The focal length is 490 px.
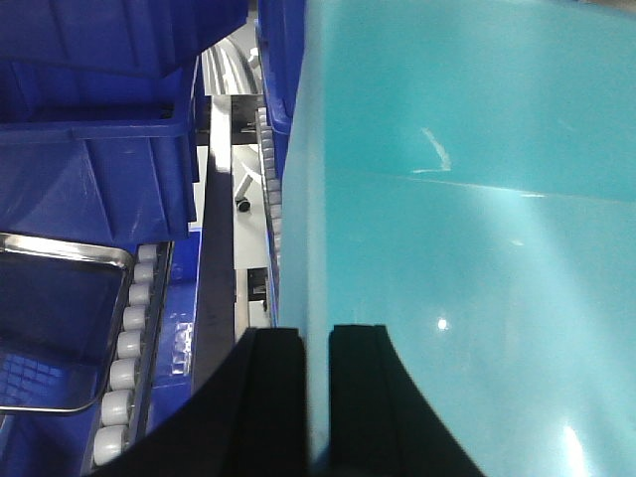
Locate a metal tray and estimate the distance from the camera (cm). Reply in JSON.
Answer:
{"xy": [60, 319], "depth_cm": 54.8}

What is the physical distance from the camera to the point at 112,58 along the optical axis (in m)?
0.533

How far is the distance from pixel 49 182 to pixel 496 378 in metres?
0.516

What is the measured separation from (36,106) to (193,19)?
31.4cm

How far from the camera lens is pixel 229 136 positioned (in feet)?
2.828

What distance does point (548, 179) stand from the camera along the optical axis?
0.239 metres

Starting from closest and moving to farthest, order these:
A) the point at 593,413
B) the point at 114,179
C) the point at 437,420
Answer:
1. the point at 437,420
2. the point at 593,413
3. the point at 114,179

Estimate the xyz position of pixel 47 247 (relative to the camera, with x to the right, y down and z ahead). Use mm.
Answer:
(-321, 40, 614)

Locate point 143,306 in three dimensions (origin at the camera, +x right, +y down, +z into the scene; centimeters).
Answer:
(-18.2, 10.2, 55.3)

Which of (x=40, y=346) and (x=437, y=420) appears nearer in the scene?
(x=437, y=420)

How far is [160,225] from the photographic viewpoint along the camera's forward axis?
62.5cm

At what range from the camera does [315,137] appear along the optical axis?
0.166 m

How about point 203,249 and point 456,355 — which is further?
point 203,249

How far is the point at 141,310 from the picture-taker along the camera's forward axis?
1.783 ft

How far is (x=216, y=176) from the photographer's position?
2.375ft

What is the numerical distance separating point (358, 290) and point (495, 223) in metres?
0.077

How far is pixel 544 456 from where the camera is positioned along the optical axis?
205 millimetres
